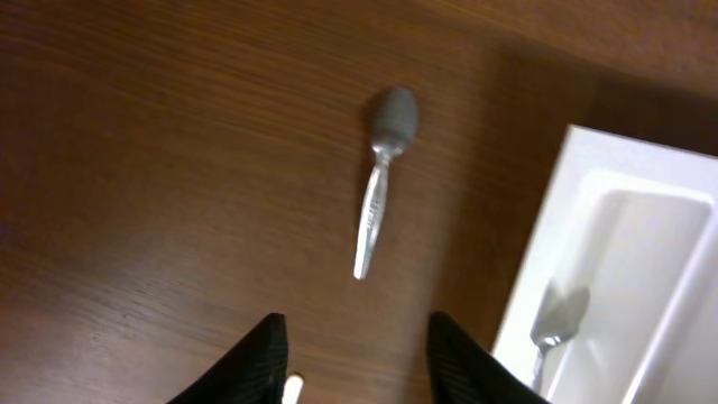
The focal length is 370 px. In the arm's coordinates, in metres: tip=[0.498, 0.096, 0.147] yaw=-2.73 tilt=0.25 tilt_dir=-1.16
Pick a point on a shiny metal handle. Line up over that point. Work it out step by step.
Shiny metal handle: at (375, 196)
Spot straight below the gripper: (358, 205)
Gap right in the picture: about 0.011 m
Gap up in the picture: about 0.007 m
Picture right, in the arm's axes = (cos(yaw), sin(yaw)) = (cos(-2.73), sin(-2.73)) = (-0.916, -0.400)
Picture up, in the arm's axes = (-sin(yaw), cos(yaw)) = (0.400, -0.916)
Move = gap right * picture right + gap up * picture up = 0.011 * (-0.916, -0.400) + 0.007 * (0.400, -0.916) = (-0.007, -0.011) m
Target = tip + move = (0.498, 0.096) + (-0.007, -0.011) = (0.491, 0.085) m
Length of the move = sqrt((-0.007)^2 + (-0.011)^2) = 0.013 m
Already lined up (within 0.02 m)? 0.013 < 0.02, so yes
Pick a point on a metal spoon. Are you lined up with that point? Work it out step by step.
Metal spoon: at (397, 113)
Spot straight below the gripper: (358, 205)
Gap right in the picture: about 0.023 m
Gap up in the picture: about 0.060 m
Picture right, in the arm's axes = (cos(yaw), sin(yaw)) = (cos(-2.73), sin(-2.73)) = (-0.916, -0.400)
Picture up, in the arm's axes = (-sin(yaw), cos(yaw)) = (0.400, -0.916)
Move = gap right * picture right + gap up * picture up = 0.023 * (-0.916, -0.400) + 0.060 * (0.400, -0.916) = (0.003, -0.064) m
Target = tip + move = (0.498, 0.096) + (0.003, -0.064) = (0.501, 0.032) m
Length of the move = sqrt(0.003^2 + (-0.064)^2) = 0.064 m
Lined up (within 0.02 m)? 0.064 >= 0.02, so no
